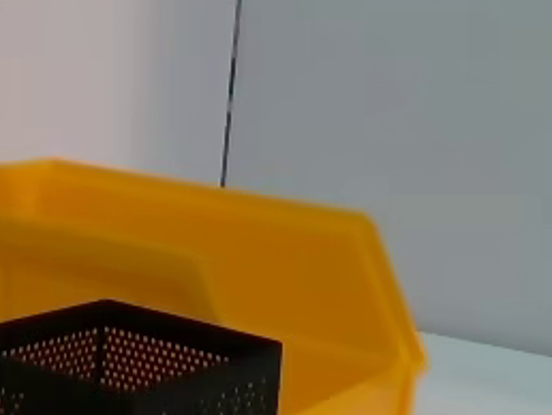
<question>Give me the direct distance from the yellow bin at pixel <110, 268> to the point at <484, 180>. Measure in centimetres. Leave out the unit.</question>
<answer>41.7</answer>
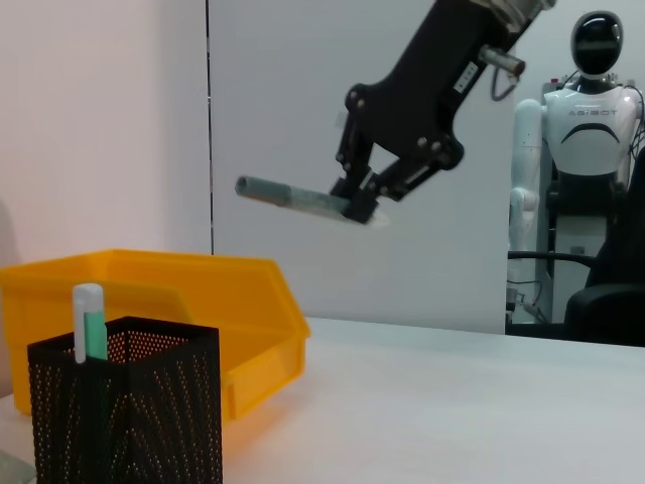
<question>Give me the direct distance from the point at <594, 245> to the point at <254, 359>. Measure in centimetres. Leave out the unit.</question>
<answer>215.5</answer>
